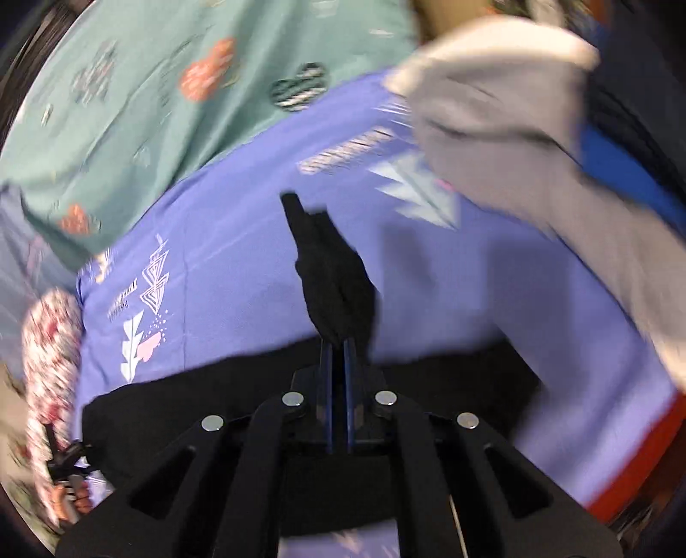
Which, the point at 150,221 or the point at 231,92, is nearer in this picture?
the point at 231,92

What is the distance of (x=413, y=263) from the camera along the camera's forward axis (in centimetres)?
27.3

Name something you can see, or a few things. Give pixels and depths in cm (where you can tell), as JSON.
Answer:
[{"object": "green patterned sheet", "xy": [128, 86]}, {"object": "pants", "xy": [330, 266], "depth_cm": 13.1}]

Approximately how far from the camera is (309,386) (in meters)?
0.085

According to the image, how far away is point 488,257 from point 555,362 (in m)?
0.128

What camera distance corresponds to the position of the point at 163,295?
1.357ft

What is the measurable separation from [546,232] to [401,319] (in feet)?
0.608

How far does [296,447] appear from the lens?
0.202ft

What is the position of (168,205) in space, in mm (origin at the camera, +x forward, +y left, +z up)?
(523, 411, 179)

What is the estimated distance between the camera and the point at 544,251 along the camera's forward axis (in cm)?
21.4

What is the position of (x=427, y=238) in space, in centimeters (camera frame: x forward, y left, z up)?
(28.4, -9.9, 4.7)

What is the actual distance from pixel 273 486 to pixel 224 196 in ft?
1.658

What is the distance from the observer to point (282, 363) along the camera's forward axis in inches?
10.40

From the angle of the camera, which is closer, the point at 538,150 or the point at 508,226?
the point at 538,150

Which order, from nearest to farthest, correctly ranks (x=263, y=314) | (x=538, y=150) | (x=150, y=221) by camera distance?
(x=538, y=150), (x=263, y=314), (x=150, y=221)

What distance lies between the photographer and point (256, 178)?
446 millimetres

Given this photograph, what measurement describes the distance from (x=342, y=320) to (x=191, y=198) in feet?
1.751

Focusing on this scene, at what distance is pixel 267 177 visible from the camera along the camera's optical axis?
439mm
